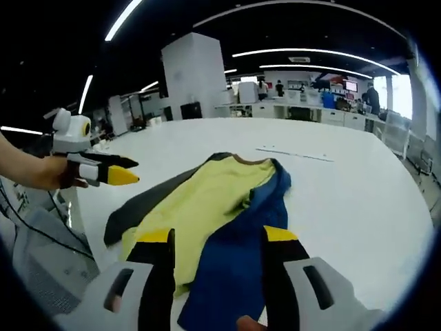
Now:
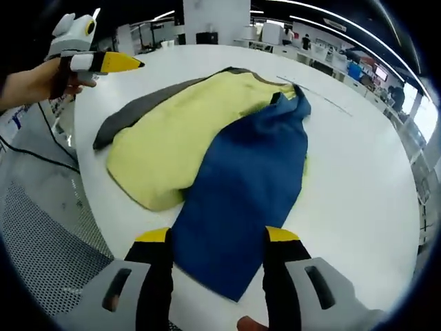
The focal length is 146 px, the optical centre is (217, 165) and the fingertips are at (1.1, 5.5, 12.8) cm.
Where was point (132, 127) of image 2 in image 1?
[138, 227]
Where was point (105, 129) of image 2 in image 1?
[112, 225]
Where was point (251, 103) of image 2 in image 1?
[235, 193]
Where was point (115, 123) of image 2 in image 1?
[121, 220]
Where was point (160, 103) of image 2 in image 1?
[158, 202]
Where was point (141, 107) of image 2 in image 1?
[143, 206]
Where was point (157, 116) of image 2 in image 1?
[157, 218]
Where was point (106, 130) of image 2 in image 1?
[113, 227]
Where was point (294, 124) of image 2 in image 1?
[276, 206]
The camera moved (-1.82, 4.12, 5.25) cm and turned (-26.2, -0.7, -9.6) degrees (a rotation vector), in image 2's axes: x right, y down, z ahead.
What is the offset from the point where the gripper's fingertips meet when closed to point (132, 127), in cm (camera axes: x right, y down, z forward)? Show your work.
Match in image 1: (138, 227)
Lens distortion: too large to triangulate
Depth by eye: about 20.7 cm
Right of the camera: about -14.0 cm
Down from the camera: about -6.4 cm
Offset = (right, down, depth) - fingertips = (-14.0, -6.4, 20.7) - (1.1, 5.5, 12.8) = (-15.1, -11.9, 7.9) cm
Between the fingers? no
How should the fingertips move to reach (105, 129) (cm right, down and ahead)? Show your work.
Match in image 1: (112, 225)
Lens distortion: large, but it mostly cancels out here
With the camera's turn undone = (112, 225) rotated by (26.2, 0.7, 9.6) degrees = (117, 138)
Disparity in x = 117 - 105 = 12 px
Pixels from centre = 117 - 217 = -100 px
Depth = (focal length * move right - pixels from centre * move ahead) / disparity = (146 * (-1.82) - (-100) * 5.25) / 12 = (-265.72 - (-525)) / 12 = 259.28 / 12 = 21.6 cm
Right of the camera: about -21.6 cm
Down from the camera: about -7.1 cm
Offset = (right, down, depth) - fingertips = (-21.6, -7.1, 21.6) - (1.1, 5.5, 12.8) = (-22.7, -12.6, 8.8) cm
Between the fingers? no
